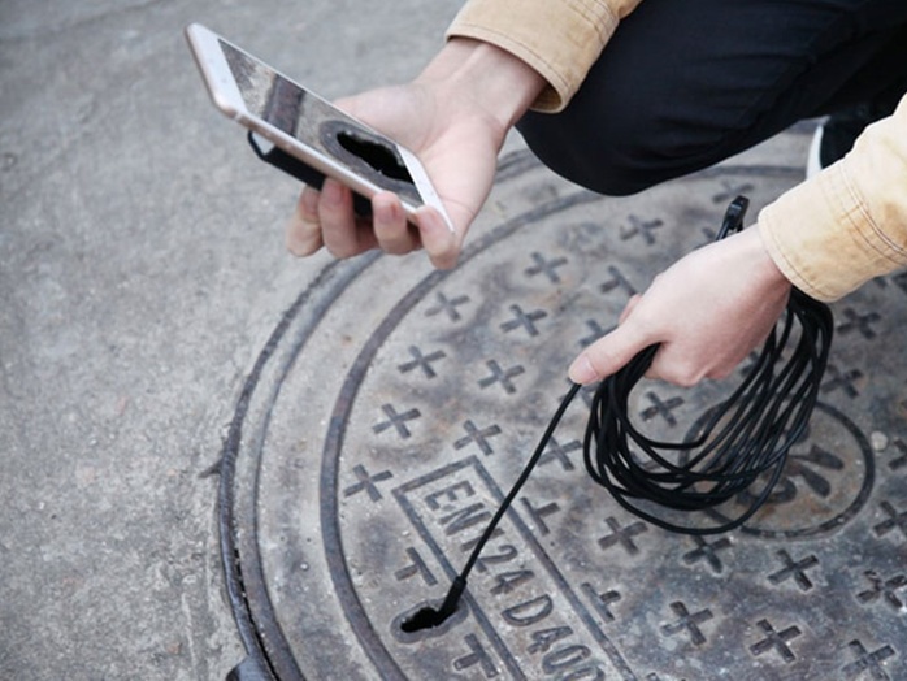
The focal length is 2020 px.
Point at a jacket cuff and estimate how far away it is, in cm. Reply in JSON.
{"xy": [828, 237], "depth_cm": 156.4}
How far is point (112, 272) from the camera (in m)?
2.06
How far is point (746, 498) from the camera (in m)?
1.86
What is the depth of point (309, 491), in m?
1.85
